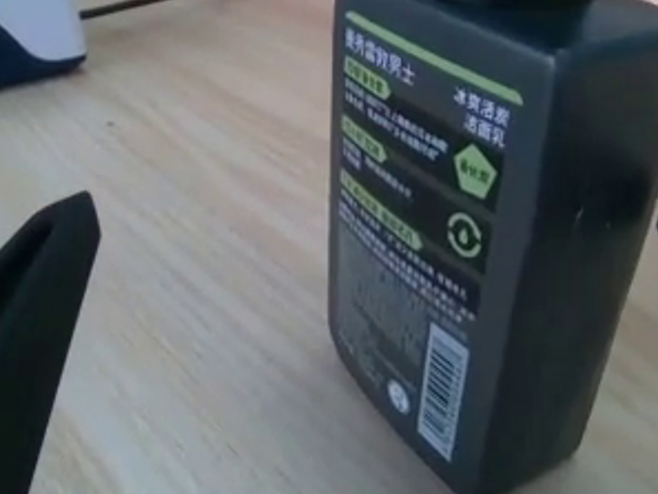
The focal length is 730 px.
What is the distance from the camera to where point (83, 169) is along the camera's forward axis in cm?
28.7

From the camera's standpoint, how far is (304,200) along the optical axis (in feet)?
0.876

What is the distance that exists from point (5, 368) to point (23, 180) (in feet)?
0.700

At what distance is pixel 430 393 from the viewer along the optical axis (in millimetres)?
151

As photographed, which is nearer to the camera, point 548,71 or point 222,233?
point 548,71

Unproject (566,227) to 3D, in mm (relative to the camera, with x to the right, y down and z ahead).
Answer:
(39, -3, 117)

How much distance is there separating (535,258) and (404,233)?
3.1cm

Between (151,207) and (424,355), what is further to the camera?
(151,207)

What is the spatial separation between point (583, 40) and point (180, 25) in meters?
0.377

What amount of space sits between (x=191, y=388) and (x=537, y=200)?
11.1cm

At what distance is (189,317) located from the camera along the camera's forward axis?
0.692ft

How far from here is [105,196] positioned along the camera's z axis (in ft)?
0.886

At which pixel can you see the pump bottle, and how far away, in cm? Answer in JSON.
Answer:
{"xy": [506, 224], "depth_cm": 11.7}

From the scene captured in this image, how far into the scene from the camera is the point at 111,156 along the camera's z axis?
29.6cm

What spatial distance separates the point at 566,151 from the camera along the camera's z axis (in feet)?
0.354

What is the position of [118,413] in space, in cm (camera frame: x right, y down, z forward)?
(-5.3, 4.1, 17.9)

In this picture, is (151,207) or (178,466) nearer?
(178,466)

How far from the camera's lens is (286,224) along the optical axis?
0.828 feet
